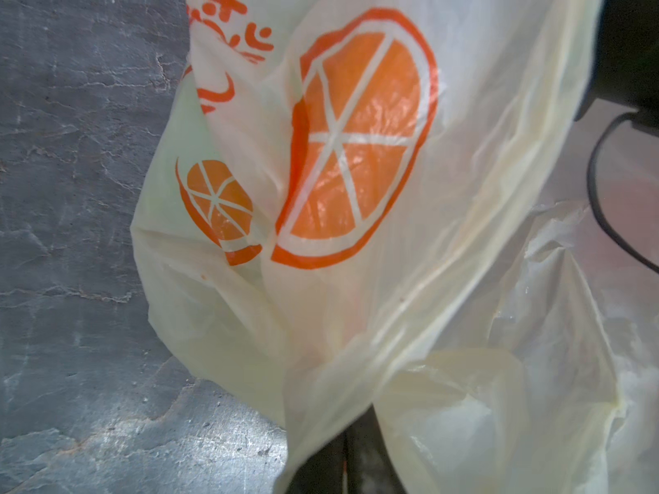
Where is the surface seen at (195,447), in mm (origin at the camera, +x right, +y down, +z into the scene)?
(-72, 102, 159)

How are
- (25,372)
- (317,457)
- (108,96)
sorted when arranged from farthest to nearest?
1. (108,96)
2. (25,372)
3. (317,457)

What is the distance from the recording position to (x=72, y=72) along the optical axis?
0.158m

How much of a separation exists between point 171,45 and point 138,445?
0.708 ft

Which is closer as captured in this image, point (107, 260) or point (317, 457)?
point (317, 457)

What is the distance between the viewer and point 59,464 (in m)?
0.141

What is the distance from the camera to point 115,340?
0.152m

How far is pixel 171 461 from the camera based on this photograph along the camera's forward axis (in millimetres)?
155

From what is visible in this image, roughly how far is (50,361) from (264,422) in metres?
0.110

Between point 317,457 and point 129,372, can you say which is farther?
point 129,372

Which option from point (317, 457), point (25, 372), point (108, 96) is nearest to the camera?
point (317, 457)

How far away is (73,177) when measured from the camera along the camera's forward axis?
0.503 feet

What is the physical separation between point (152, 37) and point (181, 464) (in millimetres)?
232

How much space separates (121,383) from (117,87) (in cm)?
15.3

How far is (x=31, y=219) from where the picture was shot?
14.6 centimetres

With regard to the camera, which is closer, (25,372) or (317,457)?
(317,457)

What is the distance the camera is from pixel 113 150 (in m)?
0.161

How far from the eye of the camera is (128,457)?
0.149 m

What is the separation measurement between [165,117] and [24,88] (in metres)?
0.063

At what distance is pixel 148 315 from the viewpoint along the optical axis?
15.5 centimetres

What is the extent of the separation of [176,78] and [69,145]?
0.223ft

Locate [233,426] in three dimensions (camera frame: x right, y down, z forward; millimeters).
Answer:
(-54, 96, 166)

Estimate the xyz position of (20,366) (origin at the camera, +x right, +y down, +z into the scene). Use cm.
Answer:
(-14.4, 5.2, 14.0)
